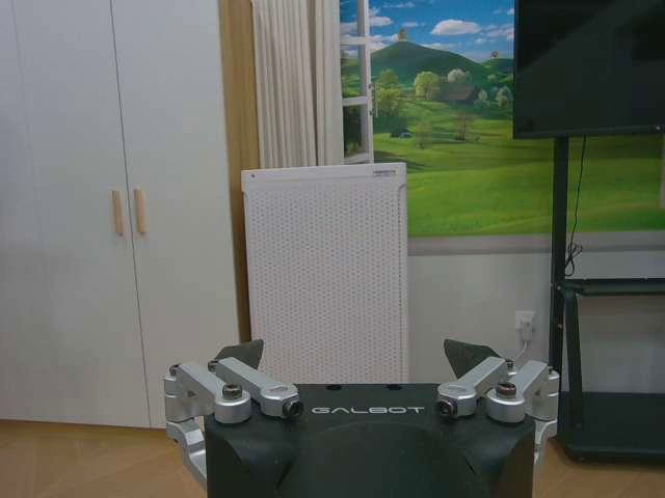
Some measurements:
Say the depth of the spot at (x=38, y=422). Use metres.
1.763 m.
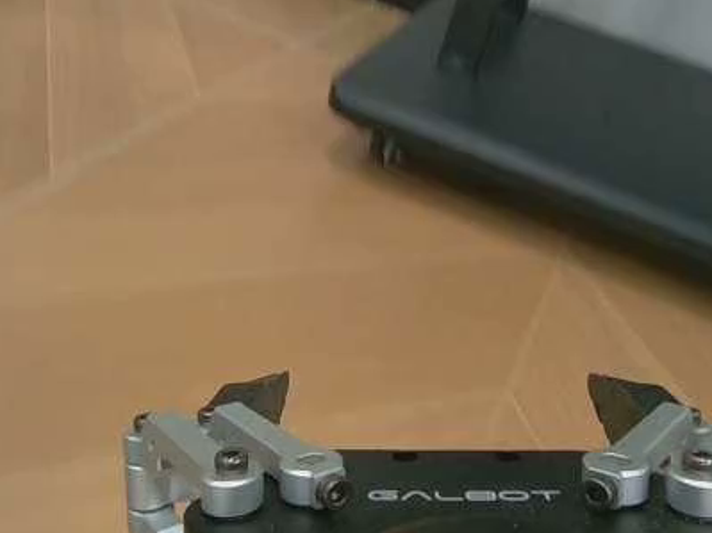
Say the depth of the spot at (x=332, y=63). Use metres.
0.834 m.
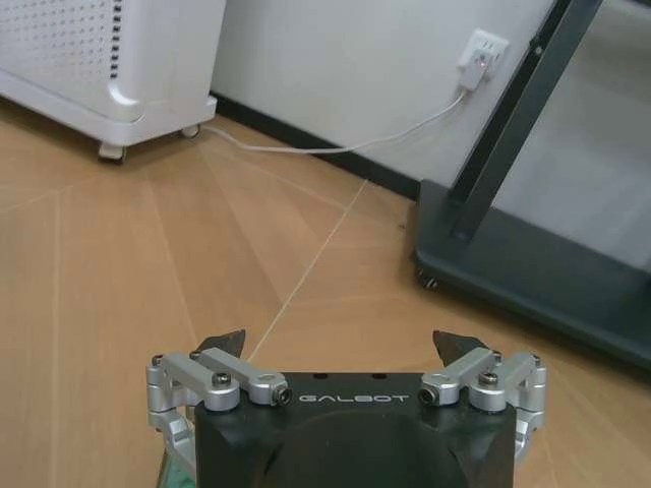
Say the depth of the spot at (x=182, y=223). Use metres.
0.672 m.
